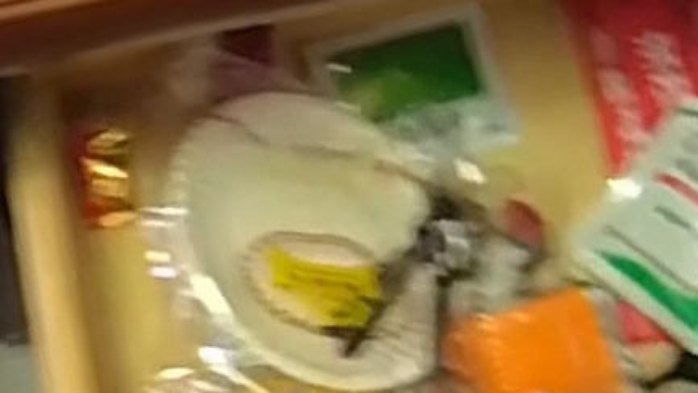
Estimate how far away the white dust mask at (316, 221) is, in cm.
45.6
